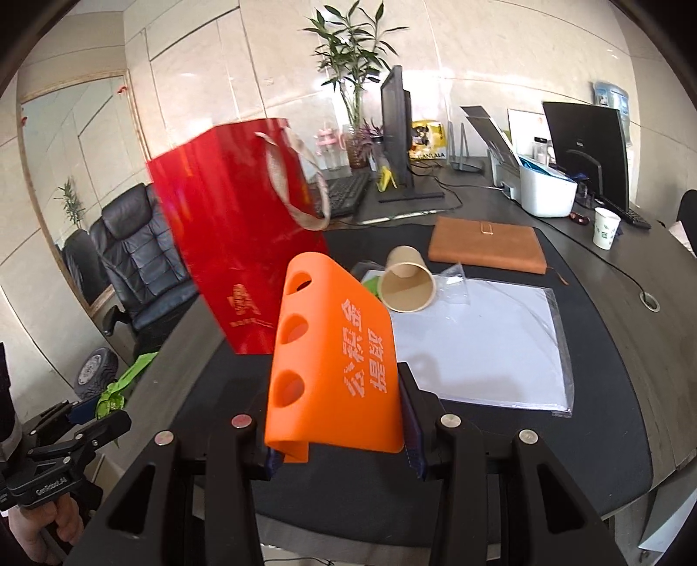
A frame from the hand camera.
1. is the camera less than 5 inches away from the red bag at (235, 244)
Nope.
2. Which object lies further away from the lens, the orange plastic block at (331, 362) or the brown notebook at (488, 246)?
The brown notebook.
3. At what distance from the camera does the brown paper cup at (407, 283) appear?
15.4 inches.
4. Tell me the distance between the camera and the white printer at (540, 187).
19.0 inches.
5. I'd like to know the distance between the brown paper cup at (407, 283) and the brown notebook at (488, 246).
6.9 inches.
